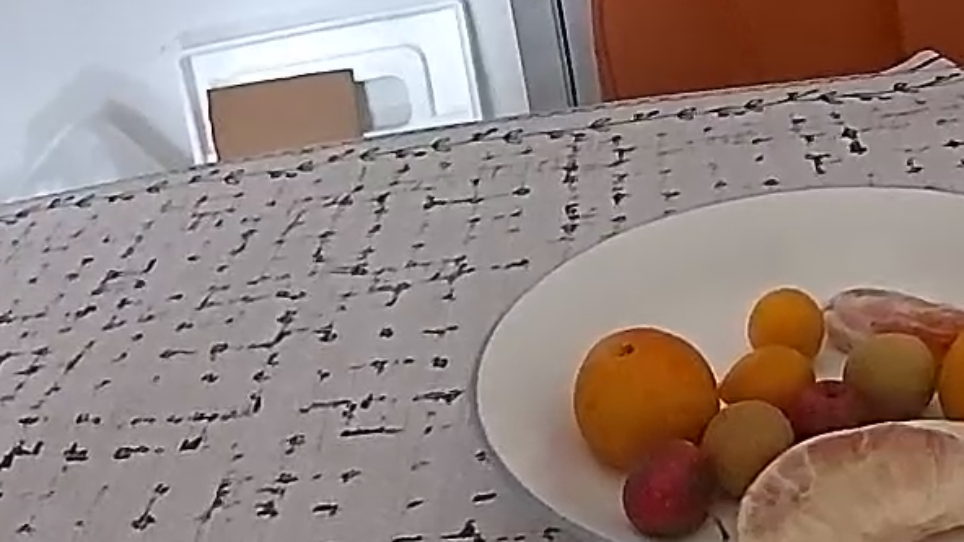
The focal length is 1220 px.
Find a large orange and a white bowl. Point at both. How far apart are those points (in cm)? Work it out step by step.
Large orange: at (648, 388), depth ~ 32.6 cm
White bowl: at (692, 271), depth ~ 39.8 cm
Difference across the image ~ 4.7 cm
Depth difference = 39.8 - 32.6 = 7.2 cm
Distance = sqrt(difference across the image**2 + depth difference**2) = sqrt(4.7**2 + 7.2**2) = 8.6 cm
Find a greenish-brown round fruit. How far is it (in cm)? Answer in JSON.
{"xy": [893, 373], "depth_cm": 32.5}
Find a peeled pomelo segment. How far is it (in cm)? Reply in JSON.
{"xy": [847, 498], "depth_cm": 28.7}
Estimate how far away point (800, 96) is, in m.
0.59
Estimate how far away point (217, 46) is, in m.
1.91
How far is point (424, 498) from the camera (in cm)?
36.2
